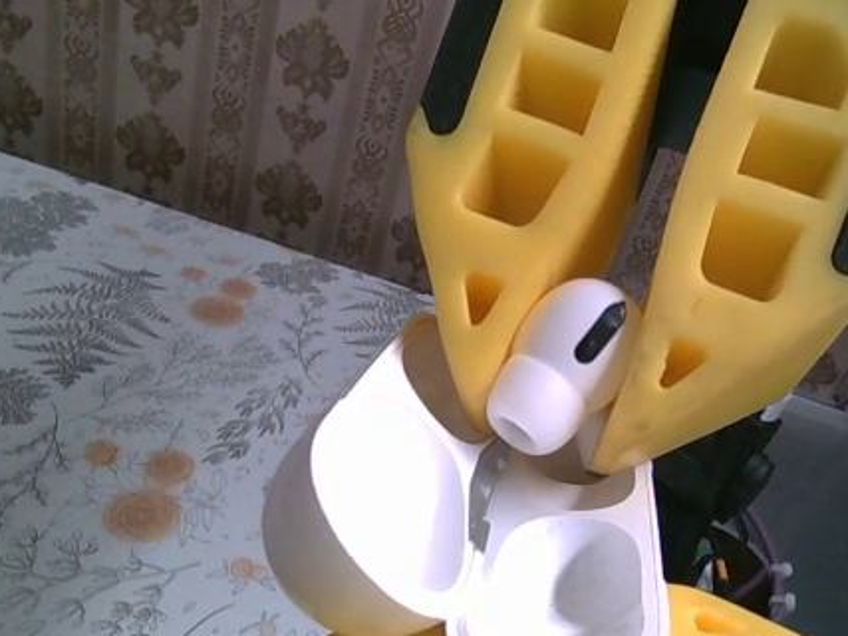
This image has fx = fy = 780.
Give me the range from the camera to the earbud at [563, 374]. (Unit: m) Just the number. 0.091
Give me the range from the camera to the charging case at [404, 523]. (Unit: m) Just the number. 0.072
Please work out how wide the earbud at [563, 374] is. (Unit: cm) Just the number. 1.4
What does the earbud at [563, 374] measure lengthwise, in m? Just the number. 0.022
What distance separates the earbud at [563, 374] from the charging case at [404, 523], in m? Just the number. 0.027
